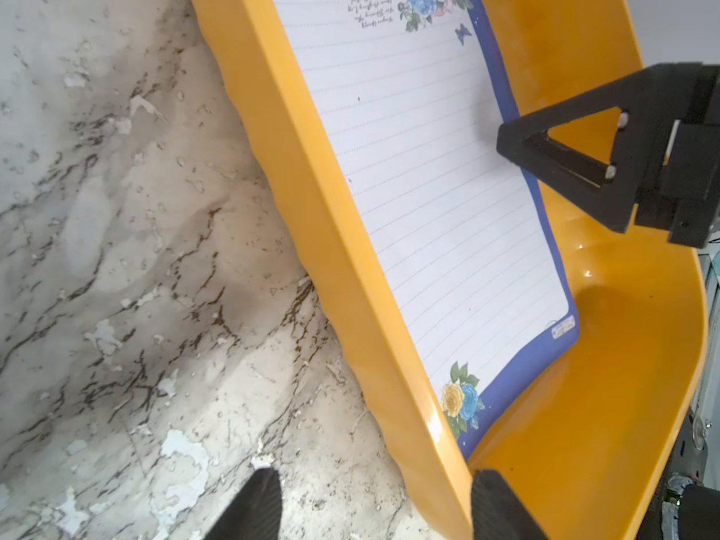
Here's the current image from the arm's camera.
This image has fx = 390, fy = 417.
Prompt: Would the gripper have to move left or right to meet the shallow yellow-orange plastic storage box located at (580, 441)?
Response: Right.

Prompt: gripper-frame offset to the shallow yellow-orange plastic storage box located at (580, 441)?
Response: Right by 11.2 cm, down by 8.6 cm, forward by 8.4 cm.

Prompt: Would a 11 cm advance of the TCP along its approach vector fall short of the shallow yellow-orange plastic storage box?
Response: No.

